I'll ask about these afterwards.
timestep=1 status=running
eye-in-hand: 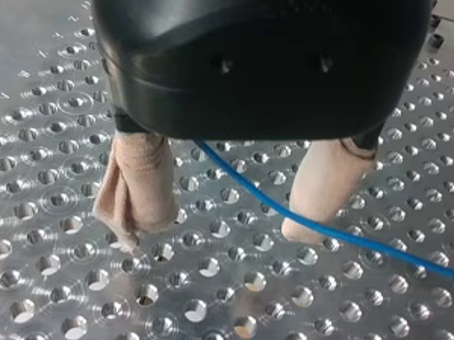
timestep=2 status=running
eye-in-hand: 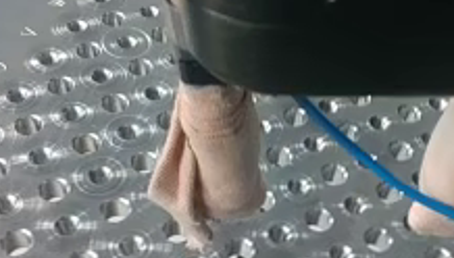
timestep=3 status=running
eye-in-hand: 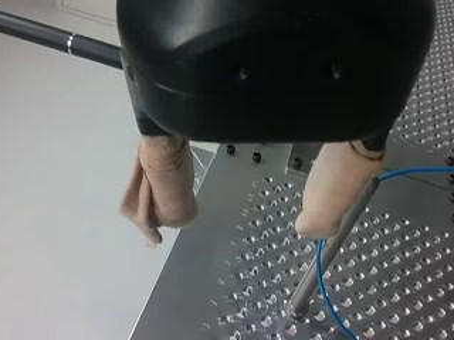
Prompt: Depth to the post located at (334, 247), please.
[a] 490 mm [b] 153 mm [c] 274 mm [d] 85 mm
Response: c

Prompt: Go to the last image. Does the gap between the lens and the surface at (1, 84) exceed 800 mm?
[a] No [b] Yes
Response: b

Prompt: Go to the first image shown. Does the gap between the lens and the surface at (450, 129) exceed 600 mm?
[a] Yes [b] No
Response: b

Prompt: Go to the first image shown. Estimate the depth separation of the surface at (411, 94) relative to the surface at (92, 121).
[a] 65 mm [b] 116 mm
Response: a

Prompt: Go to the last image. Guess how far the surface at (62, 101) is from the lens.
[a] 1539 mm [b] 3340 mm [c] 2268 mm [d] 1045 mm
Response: a

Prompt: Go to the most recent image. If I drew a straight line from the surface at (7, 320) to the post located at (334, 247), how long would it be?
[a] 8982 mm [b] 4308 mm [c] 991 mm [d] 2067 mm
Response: c

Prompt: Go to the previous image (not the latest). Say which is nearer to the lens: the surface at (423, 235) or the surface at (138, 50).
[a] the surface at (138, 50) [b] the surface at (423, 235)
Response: b

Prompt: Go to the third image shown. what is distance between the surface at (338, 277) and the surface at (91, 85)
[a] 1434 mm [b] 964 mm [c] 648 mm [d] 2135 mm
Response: a

